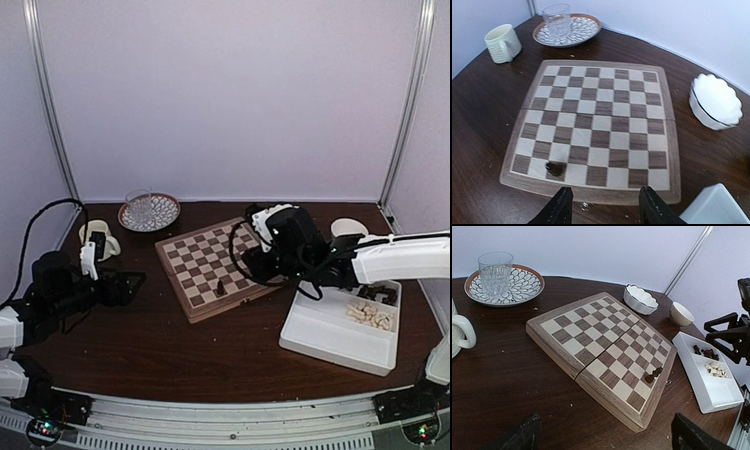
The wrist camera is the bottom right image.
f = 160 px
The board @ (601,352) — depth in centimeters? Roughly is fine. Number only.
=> 30
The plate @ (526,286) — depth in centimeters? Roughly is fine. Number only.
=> 36
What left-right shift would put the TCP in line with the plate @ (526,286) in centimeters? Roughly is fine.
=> left by 21
